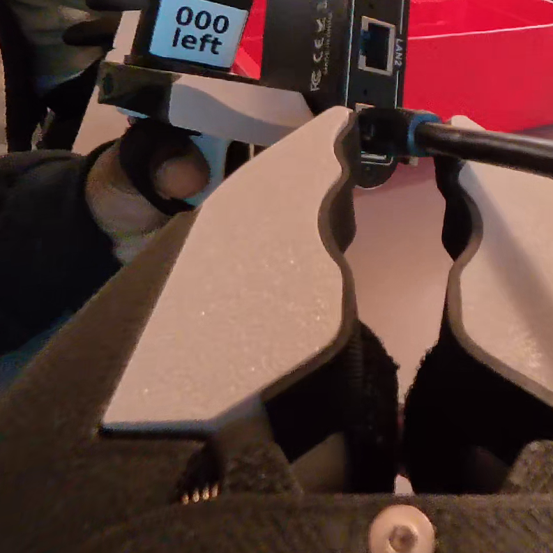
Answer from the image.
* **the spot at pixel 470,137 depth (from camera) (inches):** 3.9
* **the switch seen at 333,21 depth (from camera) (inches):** 5.6
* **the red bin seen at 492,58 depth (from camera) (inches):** 15.5
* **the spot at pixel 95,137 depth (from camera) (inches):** 18.5
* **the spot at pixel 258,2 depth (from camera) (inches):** 21.2
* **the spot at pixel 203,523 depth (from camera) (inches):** 2.4
